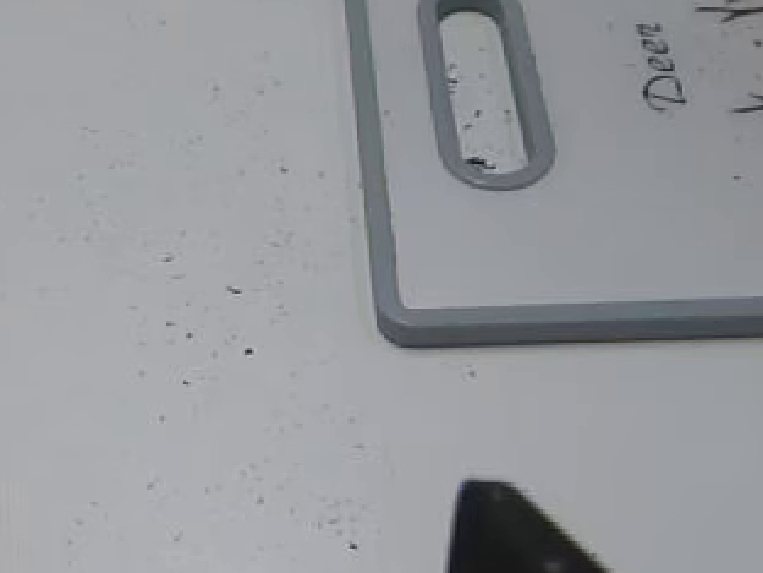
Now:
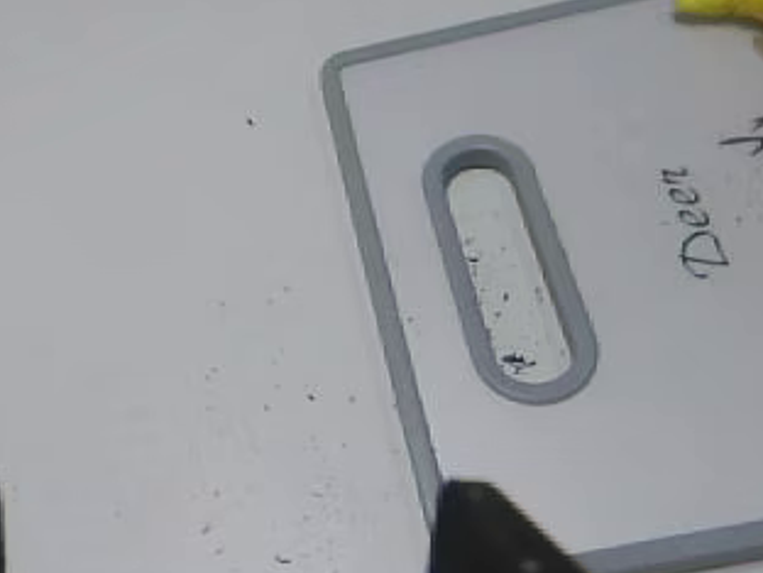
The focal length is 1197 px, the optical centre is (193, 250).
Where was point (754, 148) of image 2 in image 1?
[724, 17]
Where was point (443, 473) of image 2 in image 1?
[396, 236]
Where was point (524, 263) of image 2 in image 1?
[499, 86]
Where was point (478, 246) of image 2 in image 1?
[459, 71]
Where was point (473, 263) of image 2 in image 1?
[452, 83]
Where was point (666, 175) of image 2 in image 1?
[641, 28]
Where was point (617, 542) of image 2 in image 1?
[546, 305]
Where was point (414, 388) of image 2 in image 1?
[381, 168]
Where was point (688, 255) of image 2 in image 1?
[650, 92]
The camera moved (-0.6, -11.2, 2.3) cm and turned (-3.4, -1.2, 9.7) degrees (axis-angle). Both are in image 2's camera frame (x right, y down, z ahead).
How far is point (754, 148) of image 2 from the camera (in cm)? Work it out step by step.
Match in image 1: (724, 17)
Lens distortion: small
Corrected for the turn = (724, 17) rotated by (3.4, 1.2, -9.7) degrees = (709, -151)
Disparity in y = -151 − 148 = -299 px
Pixels from centre = -151 − 250 = -401 px
Depth = (focal length × move down − pixels from centre × move ahead) ÷ disparity = (1197 × (-11.2) − (-401) × 2.3) ÷ (-299) = (-13406.4 − (-922.3)) ÷ (-299) = -12484.1 ÷ (-299) = 41.8 cm
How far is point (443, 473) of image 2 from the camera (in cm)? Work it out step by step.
Match in image 1: (396, 236)
Lens distortion: small
Corrected for the turn = (396, 236) rotated by (3.4, 1.2, -9.7) degrees = (411, 129)
Disparity in y = 129 − 473 = -344 px
Pixels from centre = 129 − 250 = -121 px
Depth = (focal length × move down − pixels from centre × move ahead) ÷ disparity = (1197 × (-11.2) − (-121) × 2.3) ÷ (-344) = (-13406.4 − (-278.3)) ÷ (-344) = -13128.1 ÷ (-344) = 38.2 cm
